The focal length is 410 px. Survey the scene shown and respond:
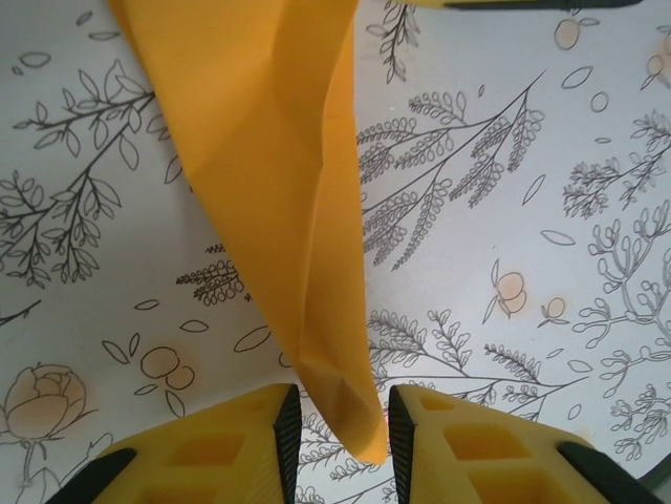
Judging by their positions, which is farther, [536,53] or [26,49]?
[536,53]

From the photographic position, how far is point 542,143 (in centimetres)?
11.9

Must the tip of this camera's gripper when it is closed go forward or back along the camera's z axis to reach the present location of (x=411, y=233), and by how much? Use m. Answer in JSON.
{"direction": "forward", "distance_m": 0.018}

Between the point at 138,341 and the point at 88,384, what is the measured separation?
15 millimetres

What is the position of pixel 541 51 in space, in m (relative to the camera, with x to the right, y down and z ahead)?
(0.057, -0.056, 0.113)

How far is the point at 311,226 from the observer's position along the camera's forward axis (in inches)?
3.89

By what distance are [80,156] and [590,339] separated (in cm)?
15.9

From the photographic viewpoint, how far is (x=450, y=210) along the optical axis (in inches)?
4.49

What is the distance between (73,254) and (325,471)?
0.291 ft

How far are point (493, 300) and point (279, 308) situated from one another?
6.6 centimetres

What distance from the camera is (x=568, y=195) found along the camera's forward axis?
12.5 centimetres

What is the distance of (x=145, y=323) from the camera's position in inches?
3.82

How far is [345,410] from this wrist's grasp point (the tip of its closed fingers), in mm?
14

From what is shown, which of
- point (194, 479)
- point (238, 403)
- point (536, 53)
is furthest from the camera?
point (536, 53)

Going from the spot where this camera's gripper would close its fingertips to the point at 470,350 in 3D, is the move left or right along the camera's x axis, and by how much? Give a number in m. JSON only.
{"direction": "right", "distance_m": 0.038}

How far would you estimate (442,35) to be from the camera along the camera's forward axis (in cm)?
10.4

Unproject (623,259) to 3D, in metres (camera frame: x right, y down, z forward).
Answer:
(0.096, 0.002, 0.136)

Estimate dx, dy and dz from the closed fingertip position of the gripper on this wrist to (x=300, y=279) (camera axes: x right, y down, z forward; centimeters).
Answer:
(-1.1, -2.8, 0.5)

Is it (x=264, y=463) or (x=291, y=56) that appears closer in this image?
(x=264, y=463)

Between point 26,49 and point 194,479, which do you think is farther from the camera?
point 26,49

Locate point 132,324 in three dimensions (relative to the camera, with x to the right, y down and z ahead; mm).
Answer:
(-49, 17, 96)

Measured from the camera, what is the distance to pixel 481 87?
0.11 m

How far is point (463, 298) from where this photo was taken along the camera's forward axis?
0.12 metres

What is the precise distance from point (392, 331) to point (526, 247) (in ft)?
0.16

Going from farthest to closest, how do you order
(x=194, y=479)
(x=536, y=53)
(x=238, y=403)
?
(x=536, y=53) → (x=238, y=403) → (x=194, y=479)

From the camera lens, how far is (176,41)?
86 mm
